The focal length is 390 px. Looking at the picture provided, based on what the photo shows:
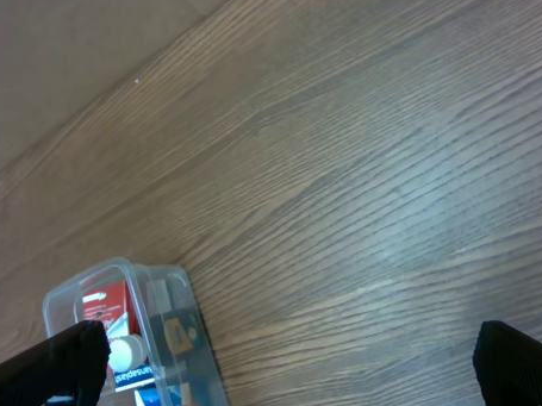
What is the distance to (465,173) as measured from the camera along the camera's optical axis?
1.139ft

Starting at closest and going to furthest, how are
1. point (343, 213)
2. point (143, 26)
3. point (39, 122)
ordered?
point (343, 213) < point (143, 26) < point (39, 122)

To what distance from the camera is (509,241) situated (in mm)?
327

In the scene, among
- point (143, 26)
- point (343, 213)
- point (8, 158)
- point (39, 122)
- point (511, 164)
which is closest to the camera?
point (511, 164)

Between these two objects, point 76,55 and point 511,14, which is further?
point 76,55

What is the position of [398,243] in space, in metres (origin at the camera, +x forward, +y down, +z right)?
(0.368, 0.039, 0.123)

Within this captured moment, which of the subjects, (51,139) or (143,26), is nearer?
(143,26)

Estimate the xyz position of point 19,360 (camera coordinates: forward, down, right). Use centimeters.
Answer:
(7.3, 2.9, -4.7)

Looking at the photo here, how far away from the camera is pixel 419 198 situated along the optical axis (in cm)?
36.3

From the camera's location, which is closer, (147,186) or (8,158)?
(147,186)

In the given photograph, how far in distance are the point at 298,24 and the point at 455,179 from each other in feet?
0.799

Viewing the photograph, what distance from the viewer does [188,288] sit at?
0.463 m

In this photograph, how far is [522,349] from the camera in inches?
2.92

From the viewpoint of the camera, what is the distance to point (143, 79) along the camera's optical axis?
530 mm

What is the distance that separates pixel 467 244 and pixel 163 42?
0.435m

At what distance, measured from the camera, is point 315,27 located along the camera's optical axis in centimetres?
42.5

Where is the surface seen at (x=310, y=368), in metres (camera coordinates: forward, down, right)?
(0.397, 0.170, 0.041)

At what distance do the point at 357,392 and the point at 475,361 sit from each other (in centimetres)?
31.7

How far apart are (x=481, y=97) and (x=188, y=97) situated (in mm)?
335

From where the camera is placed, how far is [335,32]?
1.359 ft

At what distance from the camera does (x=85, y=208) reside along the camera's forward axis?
55.8cm

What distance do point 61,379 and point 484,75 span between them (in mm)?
389

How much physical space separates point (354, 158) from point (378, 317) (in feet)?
0.521
